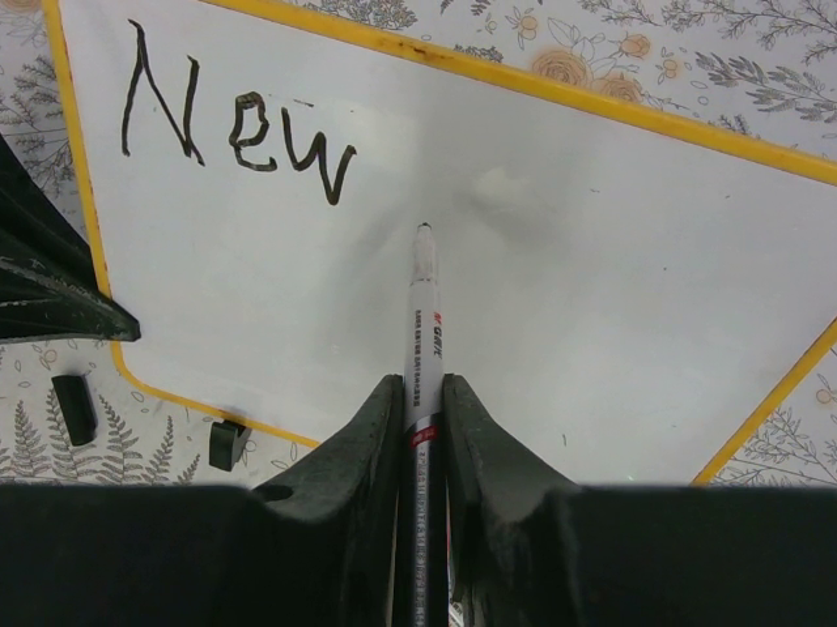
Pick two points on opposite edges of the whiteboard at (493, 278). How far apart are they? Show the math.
True size ≈ 29.1 cm
Edge pixels: (78, 163), (810, 366)
Size in pixels = √((810 − 78)² + (366 − 163)²) = 760 px
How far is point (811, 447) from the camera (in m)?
0.331
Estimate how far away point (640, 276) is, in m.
0.201
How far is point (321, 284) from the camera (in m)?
0.240
